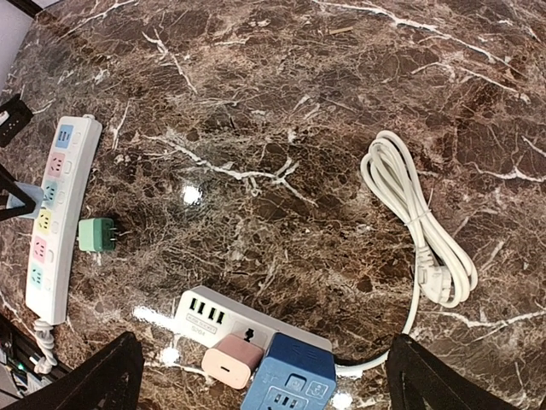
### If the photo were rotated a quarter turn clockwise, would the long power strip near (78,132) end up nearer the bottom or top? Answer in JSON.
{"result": "top"}

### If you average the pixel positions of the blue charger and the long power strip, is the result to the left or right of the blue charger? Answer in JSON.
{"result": "left"}

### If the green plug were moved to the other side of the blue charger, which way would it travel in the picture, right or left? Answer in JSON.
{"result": "right"}

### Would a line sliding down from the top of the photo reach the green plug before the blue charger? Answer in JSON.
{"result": "yes"}

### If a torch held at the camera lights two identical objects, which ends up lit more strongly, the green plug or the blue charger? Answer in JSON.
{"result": "the blue charger"}

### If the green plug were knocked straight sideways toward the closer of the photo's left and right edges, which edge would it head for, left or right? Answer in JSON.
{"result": "left"}

